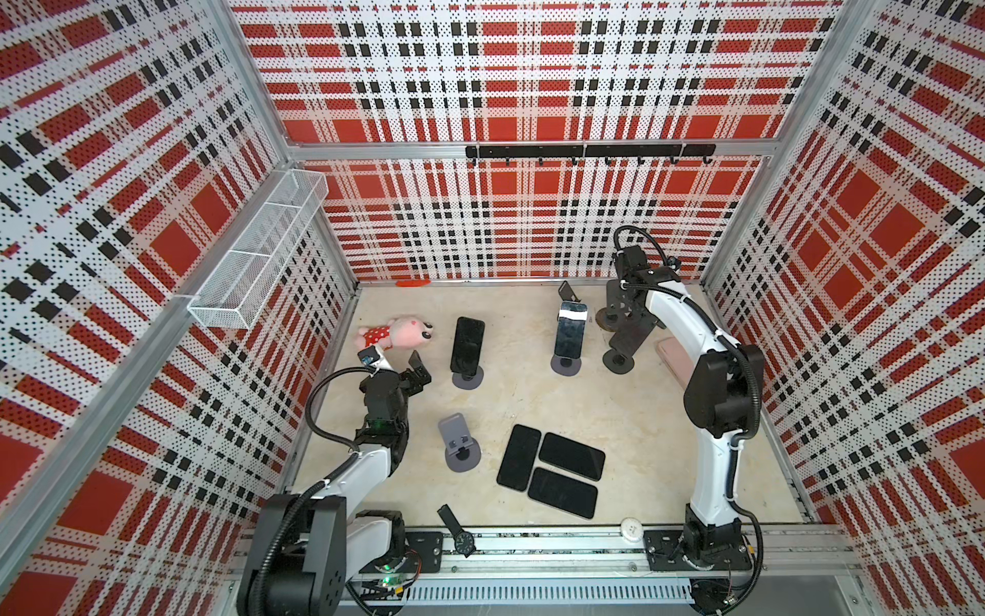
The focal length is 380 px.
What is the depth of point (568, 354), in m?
0.97
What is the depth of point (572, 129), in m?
0.89
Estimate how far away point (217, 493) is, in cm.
71.1
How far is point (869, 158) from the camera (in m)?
0.70
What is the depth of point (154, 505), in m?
0.59
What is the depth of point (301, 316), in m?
1.00
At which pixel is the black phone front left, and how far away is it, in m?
(521, 446), 0.883 m
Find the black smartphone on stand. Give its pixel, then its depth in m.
(576, 496), 0.819 m
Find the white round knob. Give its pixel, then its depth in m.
(632, 530), 0.766 m
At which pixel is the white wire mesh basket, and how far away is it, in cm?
(233, 295), 69.3 cm
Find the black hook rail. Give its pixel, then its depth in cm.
(606, 151), 88.7 cm
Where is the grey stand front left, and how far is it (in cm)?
(463, 454), 87.4 cm
